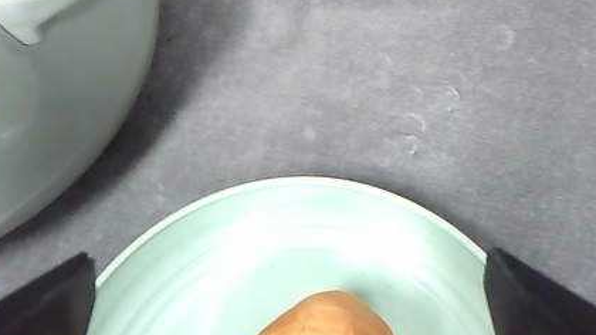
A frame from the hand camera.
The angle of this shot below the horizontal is 62 degrees.
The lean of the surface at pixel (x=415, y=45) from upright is 90 degrees.
